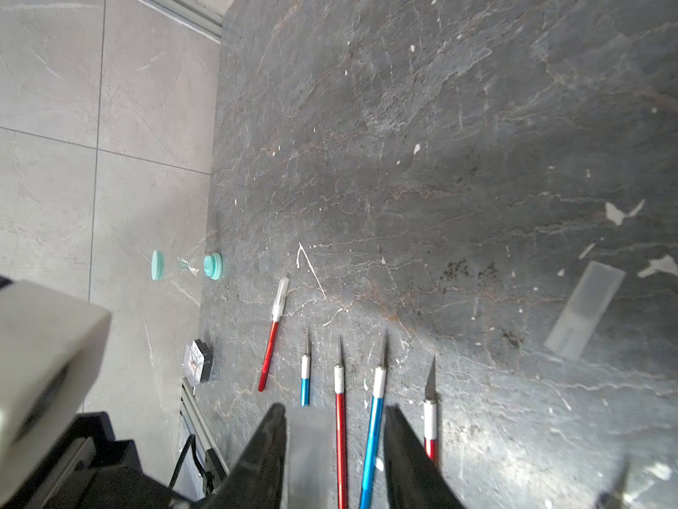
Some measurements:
How far from the surface at [582, 347] is the surface at [189, 119] in m? It's about 0.69 metres.
Answer this for the image: the surface at [189, 119] closer to the camera than the surface at [670, 40]? (Y/N) N
Give the range difference of the surface at [440, 469] relative to the surface at [582, 347]. Report lengths in m. 0.05 metres.
am i right that the surface at [48, 75] is further from camera than the surface at [374, 200]
(Y/N) Y
how far apart the surface at [440, 469] and the surface at [492, 75]
Report lengths in m. Somewhere around 0.22 metres.
